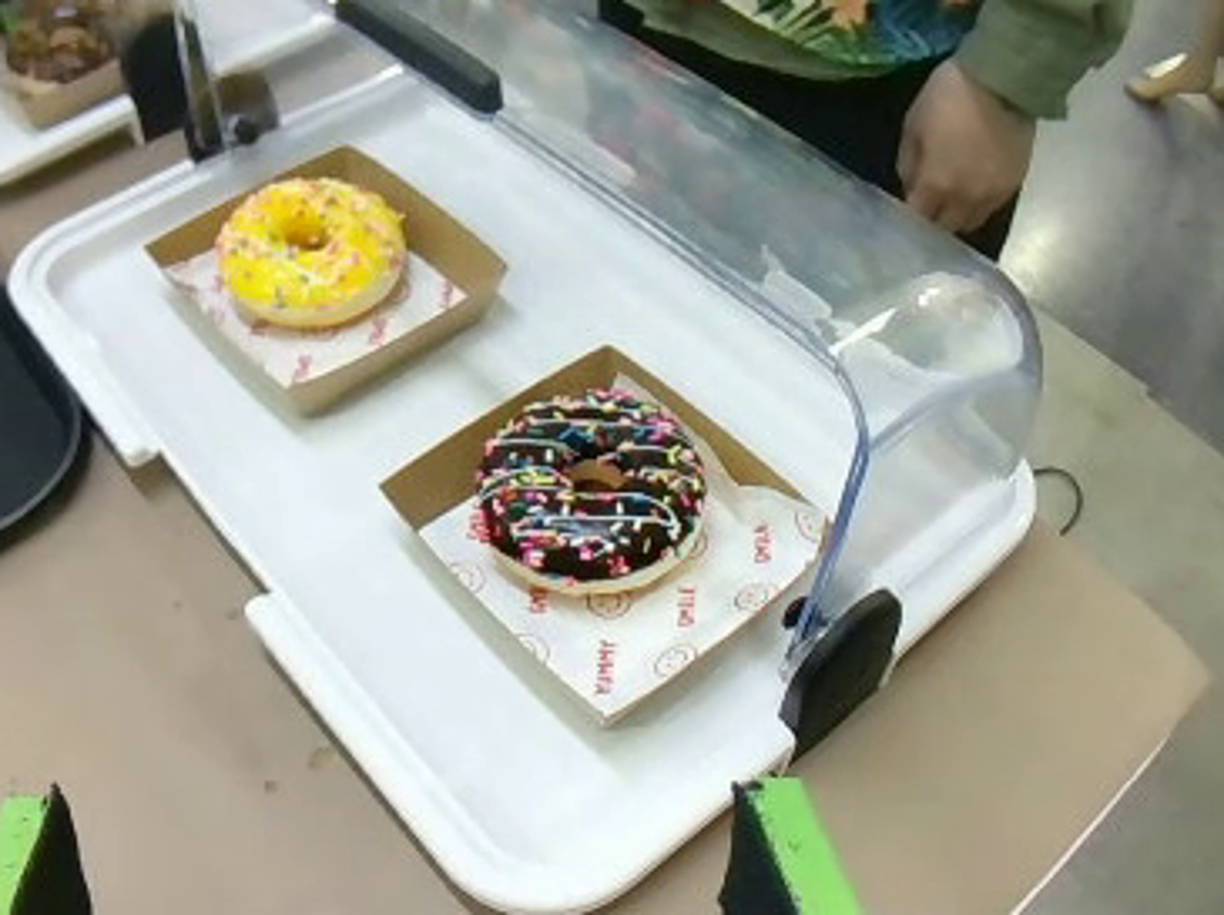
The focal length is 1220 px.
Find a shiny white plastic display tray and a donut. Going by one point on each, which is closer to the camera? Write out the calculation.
Shiny white plastic display tray: pixel (541, 809), depth: about 42.3 cm
Donut: pixel (595, 491), depth: about 47.8 cm
Depths: 42.3 < 47.8
Answer: shiny white plastic display tray
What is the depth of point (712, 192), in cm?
37.3
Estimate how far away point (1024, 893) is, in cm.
38.9
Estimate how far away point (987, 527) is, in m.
0.469
